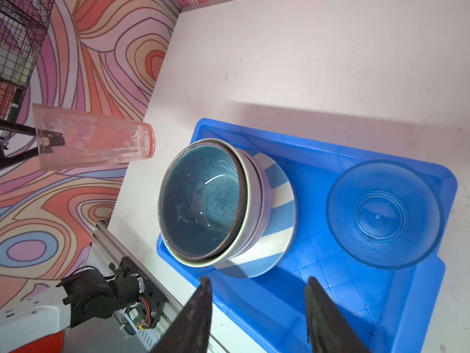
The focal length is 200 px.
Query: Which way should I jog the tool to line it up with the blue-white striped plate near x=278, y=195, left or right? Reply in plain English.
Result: Right, I think.
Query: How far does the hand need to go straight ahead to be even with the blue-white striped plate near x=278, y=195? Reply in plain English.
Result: About 20.7cm along the axis.
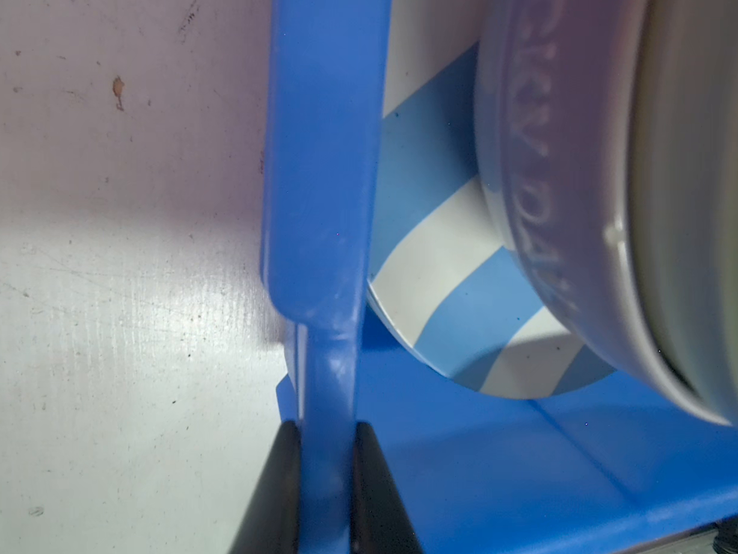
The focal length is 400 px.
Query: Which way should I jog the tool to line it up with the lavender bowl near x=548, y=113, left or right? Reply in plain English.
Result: Right, I think.
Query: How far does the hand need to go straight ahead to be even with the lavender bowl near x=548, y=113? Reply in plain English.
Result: About 0.9cm along the axis.
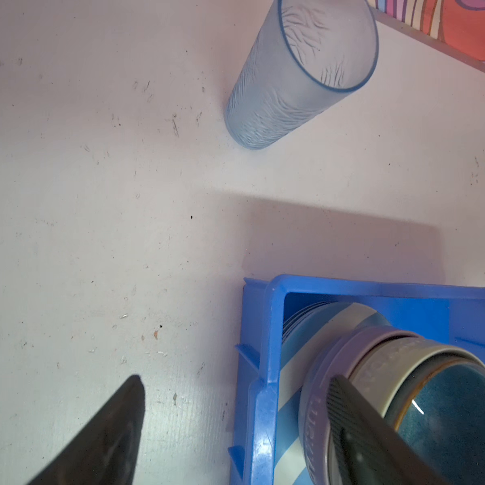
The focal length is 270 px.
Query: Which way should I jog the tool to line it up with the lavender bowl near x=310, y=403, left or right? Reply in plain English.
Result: Right, I think.
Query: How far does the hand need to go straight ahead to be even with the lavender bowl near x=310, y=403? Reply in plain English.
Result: About 7.6cm along the axis.
